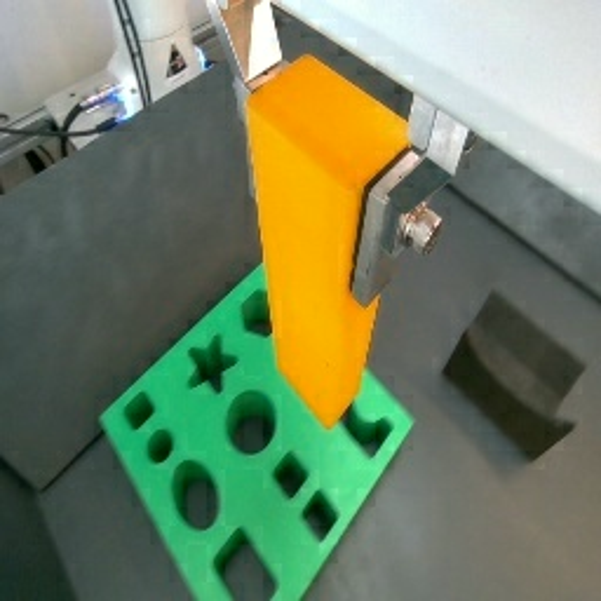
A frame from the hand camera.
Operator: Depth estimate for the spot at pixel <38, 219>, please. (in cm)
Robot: 36.5 centimetres
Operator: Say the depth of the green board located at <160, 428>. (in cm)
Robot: 37.0 centimetres
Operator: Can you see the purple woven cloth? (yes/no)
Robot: No
